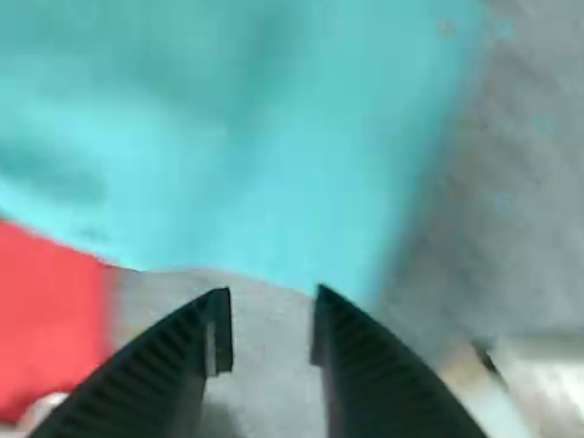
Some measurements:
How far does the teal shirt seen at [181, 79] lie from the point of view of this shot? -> 18.3 cm
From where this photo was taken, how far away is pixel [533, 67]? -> 18.6 cm
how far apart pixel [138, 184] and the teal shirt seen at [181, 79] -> 4.1 cm
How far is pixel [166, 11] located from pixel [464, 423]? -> 14.8 cm
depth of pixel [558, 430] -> 22.1 cm
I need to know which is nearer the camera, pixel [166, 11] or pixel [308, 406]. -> pixel [166, 11]
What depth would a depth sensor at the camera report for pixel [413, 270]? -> 21.3 cm
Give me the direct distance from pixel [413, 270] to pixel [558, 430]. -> 8.6 cm
